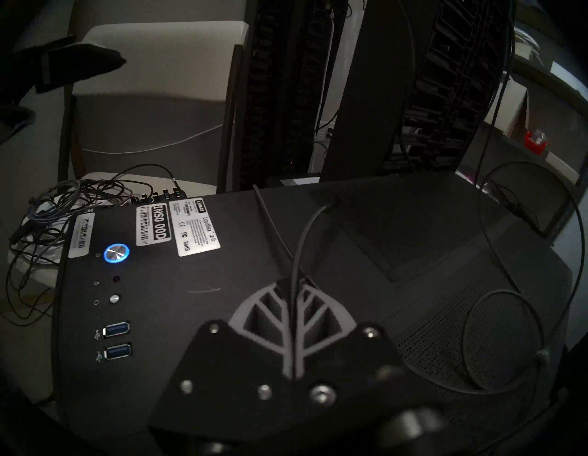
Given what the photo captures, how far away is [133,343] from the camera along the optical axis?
10.4 cm

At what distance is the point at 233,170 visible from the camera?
3.206ft

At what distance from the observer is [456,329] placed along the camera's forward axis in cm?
14.8

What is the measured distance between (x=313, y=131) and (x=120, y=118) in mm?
803

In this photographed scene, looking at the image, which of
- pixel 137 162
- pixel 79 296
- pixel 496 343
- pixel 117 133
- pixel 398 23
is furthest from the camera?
pixel 137 162

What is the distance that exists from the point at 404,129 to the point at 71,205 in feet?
2.146

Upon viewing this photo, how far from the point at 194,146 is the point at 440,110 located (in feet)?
2.979

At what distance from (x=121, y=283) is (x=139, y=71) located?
2.071 ft

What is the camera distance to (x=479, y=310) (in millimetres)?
165

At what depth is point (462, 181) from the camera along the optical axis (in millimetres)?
415

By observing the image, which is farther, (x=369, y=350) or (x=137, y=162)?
(x=137, y=162)

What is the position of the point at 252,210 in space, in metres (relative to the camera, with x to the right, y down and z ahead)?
(-0.037, -0.012, 0.212)

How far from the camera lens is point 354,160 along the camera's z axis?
0.396m

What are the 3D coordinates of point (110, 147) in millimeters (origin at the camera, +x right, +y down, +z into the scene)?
(-696, -289, 760)

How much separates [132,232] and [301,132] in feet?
3.138

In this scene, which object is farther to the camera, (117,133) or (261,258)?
(117,133)

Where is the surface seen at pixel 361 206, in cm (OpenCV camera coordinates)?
(8.2, -2.0, 25.7)

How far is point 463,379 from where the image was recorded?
0.383 feet

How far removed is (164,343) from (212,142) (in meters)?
0.997

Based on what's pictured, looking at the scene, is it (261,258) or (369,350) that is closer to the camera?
(369,350)

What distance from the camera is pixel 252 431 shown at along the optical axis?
0.041m

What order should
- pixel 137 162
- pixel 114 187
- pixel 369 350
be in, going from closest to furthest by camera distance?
pixel 369 350 < pixel 114 187 < pixel 137 162

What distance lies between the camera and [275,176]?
1.070 m
